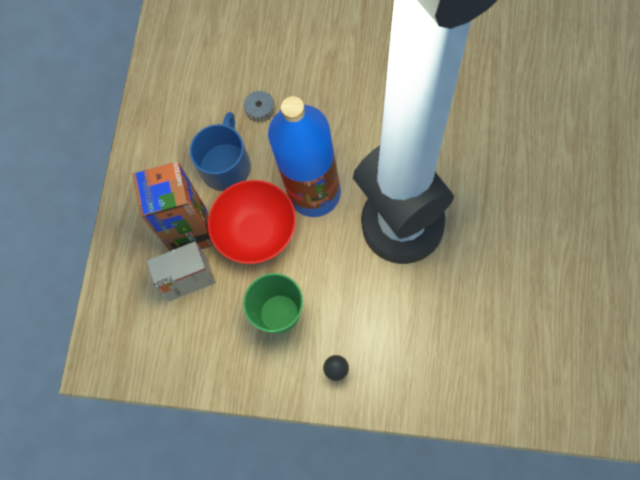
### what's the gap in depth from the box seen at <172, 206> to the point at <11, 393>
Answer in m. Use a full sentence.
The depth offset of the point at <11, 393> relative to the box seen at <172, 206> is 1.00 metres.

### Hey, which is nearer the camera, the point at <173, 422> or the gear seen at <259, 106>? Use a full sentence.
For the point at <173, 422> versus the gear seen at <259, 106>, closer to the camera is the gear seen at <259, 106>.

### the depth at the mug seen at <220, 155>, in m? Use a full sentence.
Measured from the camera, the mug seen at <220, 155> is 1.50 metres away.

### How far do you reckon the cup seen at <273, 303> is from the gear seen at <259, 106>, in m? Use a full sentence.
Going straight from the cup seen at <273, 303> to the gear seen at <259, 106> covers 0.35 metres.

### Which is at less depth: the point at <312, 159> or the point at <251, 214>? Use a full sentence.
Looking at the point at <312, 159> and the point at <251, 214>, the camera sits closer to the point at <312, 159>.

